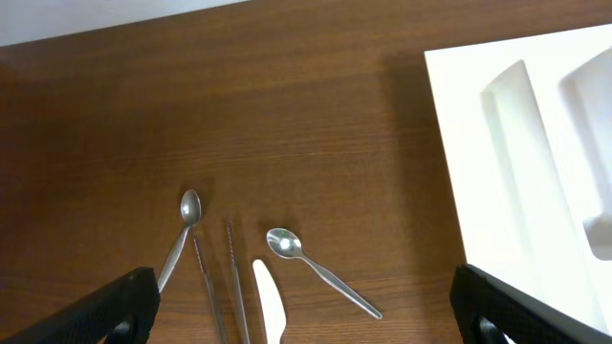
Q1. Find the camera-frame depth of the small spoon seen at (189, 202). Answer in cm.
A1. 35.6

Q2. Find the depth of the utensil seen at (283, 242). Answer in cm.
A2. 33.2

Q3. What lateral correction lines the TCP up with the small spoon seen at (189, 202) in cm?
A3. left: 13.5

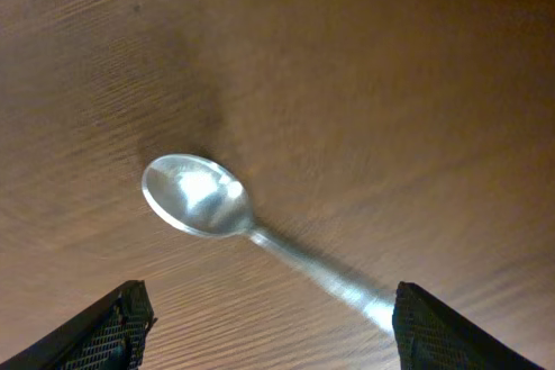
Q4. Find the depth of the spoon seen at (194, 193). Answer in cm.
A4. 21.8

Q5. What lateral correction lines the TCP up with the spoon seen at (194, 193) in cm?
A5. left: 4.4

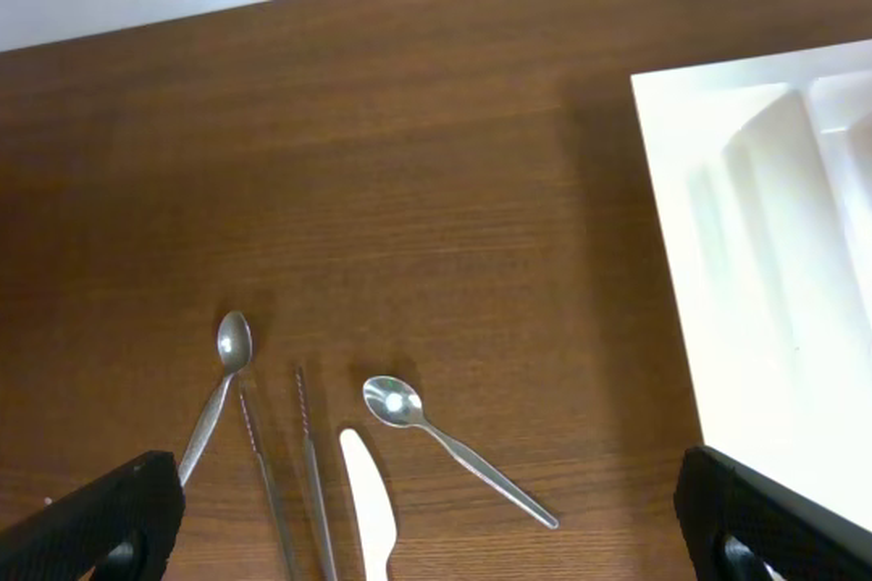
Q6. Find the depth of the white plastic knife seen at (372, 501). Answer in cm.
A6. 32.4

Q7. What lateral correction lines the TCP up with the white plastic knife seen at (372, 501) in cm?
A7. left: 3.8

